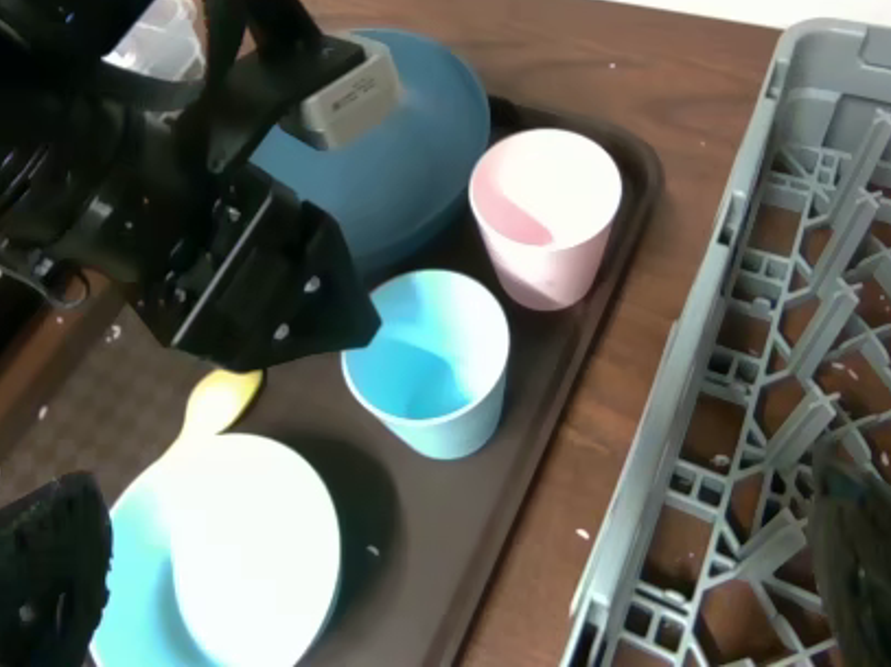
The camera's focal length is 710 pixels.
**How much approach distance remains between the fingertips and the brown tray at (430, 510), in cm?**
Roughly 20.6 cm.

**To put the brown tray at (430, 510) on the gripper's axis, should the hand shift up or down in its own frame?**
Down.

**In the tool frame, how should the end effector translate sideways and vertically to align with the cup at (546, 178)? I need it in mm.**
53 mm right and 43 mm down.

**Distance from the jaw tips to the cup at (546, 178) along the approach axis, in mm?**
Approx. 299 mm.

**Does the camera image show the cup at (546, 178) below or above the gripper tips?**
Above.

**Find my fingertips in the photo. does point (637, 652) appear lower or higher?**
Lower.

